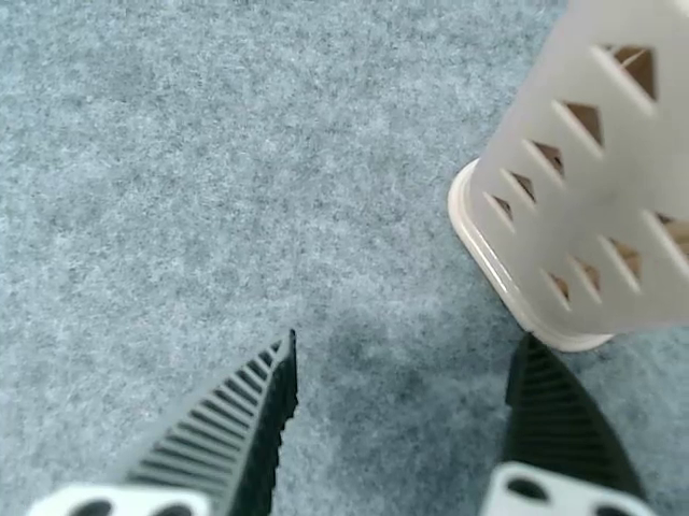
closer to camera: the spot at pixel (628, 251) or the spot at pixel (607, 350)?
spot at pixel (628, 251)

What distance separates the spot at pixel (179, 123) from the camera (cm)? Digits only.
15.6

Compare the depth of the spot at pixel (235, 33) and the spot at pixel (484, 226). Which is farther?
spot at pixel (235, 33)

